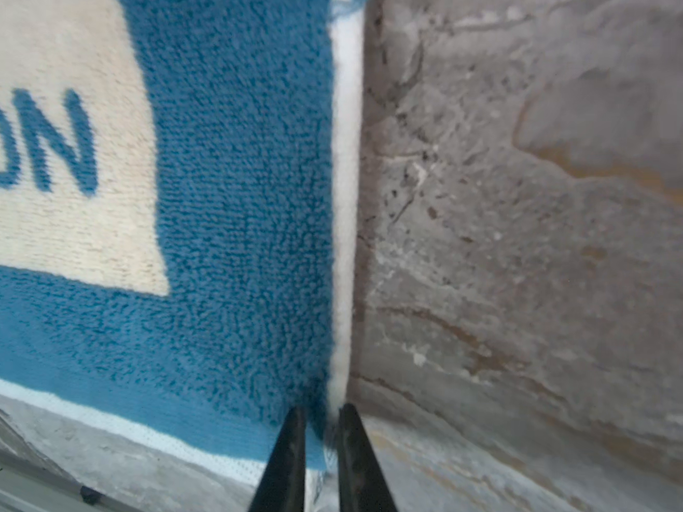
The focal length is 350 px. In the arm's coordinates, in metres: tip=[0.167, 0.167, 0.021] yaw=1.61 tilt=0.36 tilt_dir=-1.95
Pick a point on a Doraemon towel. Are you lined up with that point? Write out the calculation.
Doraemon towel: at (104, 84)
Where the gripper would land: (323, 411)
Offset right in the picture ≈ -0.051 m
Offset up in the picture ≈ 0.081 m
Picture right, in the arm's axes = (cos(yaw), sin(yaw)) = (cos(1.61), sin(1.61)) = (-0.039, 0.999)
Picture up, in the arm's axes = (-sin(yaw), cos(yaw)) = (-0.999, -0.039)
Move = offset right · picture right + offset up · picture up = -0.051 · (-0.039, 0.999) + 0.081 · (-0.999, -0.039) = (-0.079, -0.054) m
New position = tip + move = (0.167, 0.167) + (-0.079, -0.054) = (0.088, 0.113) m
Length of the move = √((-0.079)² + (-0.054)²) = 0.096 m
Lined up (within 0.02 m)? 0.096 ≥ 0.02, so no
